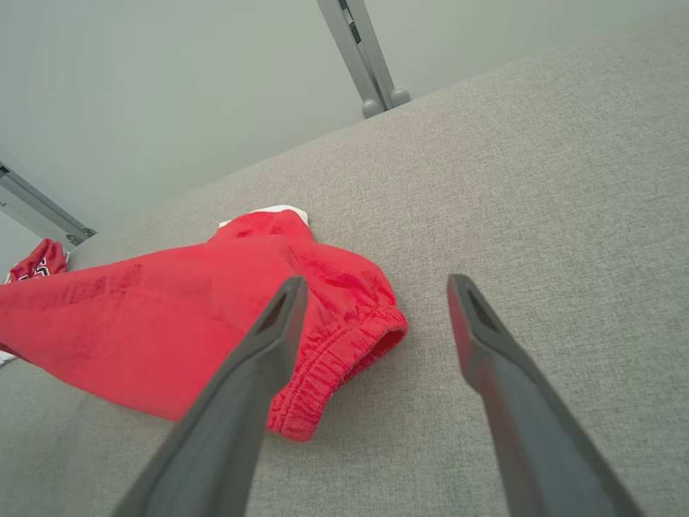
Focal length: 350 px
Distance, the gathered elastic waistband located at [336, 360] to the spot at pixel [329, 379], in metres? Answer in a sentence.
The vector from the gathered elastic waistband located at [336, 360] to the spot at pixel [329, 379] has a length of 0.010 metres.
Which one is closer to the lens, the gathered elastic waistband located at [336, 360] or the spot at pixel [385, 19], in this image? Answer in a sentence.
Of the spot at pixel [385, 19] and the gathered elastic waistband located at [336, 360], the one nearer the lens is the gathered elastic waistband located at [336, 360].
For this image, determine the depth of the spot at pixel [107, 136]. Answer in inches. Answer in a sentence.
Seen from the camera, the spot at pixel [107, 136] lies at a depth of 35.1 inches.
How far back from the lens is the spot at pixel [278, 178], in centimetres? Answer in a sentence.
From the lens, the spot at pixel [278, 178] is about 43.5 centimetres away.
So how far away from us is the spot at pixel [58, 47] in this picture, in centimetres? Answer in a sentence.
Relative to the camera, the spot at pixel [58, 47] sits at a depth of 73.8 centimetres.
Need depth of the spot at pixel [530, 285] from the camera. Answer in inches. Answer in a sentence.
The depth of the spot at pixel [530, 285] is 8.1 inches.
